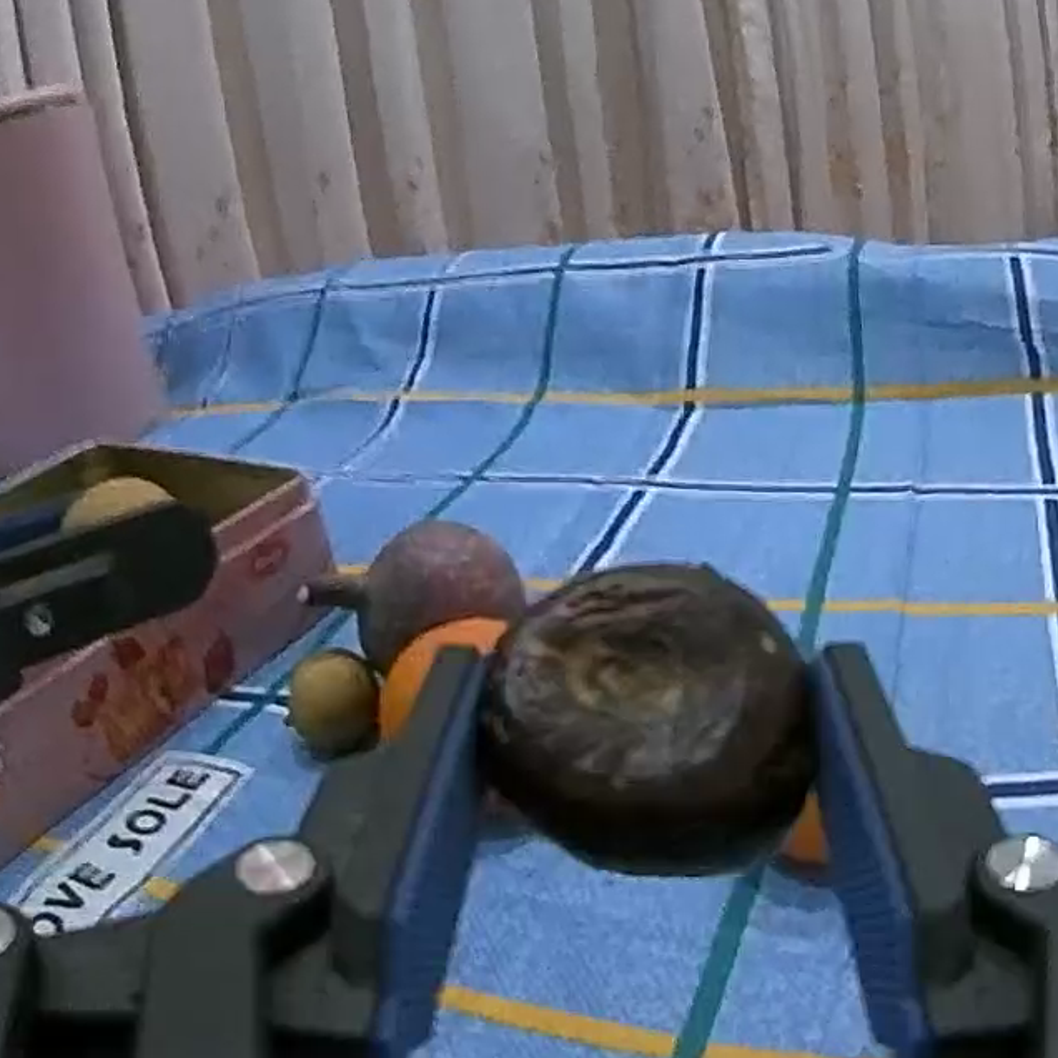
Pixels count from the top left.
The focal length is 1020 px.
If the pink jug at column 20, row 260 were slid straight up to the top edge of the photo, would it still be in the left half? yes
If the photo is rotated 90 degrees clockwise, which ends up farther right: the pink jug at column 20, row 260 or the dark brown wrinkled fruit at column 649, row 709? the pink jug
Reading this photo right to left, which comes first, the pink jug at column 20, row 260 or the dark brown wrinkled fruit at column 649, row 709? the dark brown wrinkled fruit
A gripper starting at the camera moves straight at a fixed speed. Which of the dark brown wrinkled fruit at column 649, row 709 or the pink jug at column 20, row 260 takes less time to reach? the dark brown wrinkled fruit
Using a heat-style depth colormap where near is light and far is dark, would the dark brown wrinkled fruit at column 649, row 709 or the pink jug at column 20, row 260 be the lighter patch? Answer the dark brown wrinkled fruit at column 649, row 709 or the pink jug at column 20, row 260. the dark brown wrinkled fruit
